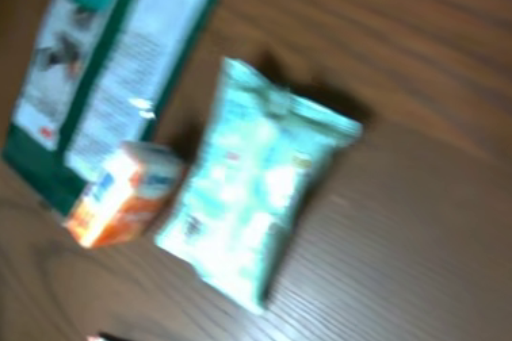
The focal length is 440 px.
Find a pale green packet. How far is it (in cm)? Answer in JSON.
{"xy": [274, 138], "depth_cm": 23.7}
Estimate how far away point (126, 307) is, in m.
0.343
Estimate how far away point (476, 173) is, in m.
0.222
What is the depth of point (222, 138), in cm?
26.1
